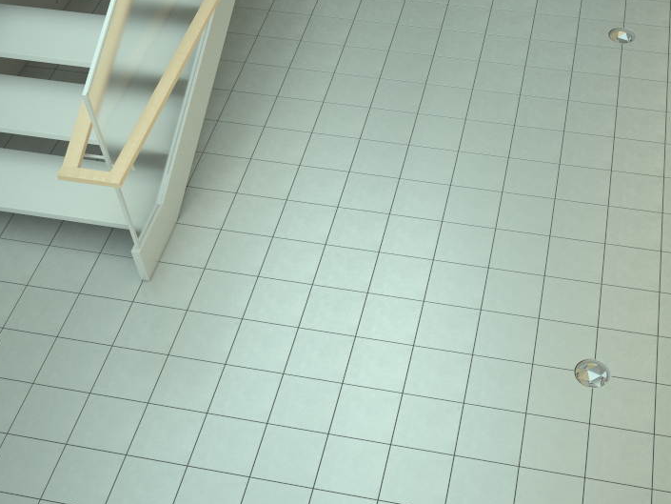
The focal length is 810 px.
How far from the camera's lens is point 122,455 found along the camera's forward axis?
13.1 feet

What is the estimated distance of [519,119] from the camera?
5.71 metres

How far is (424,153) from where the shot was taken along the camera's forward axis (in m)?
5.50

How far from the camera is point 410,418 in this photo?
4.06m

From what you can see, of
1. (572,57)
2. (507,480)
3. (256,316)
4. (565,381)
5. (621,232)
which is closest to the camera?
(507,480)

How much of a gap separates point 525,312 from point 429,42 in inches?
101

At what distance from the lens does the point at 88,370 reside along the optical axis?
14.4 feet

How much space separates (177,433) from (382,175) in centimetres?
219

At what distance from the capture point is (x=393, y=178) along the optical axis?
17.5 feet

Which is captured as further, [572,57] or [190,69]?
[572,57]

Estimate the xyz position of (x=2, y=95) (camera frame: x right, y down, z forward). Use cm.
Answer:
(-206, -92, 552)

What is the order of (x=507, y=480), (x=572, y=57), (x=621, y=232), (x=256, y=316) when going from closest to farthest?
1. (x=507, y=480)
2. (x=256, y=316)
3. (x=621, y=232)
4. (x=572, y=57)

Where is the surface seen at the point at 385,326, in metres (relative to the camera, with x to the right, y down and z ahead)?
(0.28, 0.40, 4.50)

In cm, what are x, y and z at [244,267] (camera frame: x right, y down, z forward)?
(-53, 10, 487)

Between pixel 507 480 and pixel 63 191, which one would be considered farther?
pixel 63 191

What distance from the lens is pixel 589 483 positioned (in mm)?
3744

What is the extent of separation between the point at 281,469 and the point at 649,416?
74.5 inches

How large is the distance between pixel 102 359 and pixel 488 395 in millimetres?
2084

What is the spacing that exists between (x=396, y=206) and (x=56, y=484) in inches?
101

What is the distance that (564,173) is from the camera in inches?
209

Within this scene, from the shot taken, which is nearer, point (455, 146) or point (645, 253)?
point (645, 253)

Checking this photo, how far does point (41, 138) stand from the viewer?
576cm

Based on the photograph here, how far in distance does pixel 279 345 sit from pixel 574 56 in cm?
320
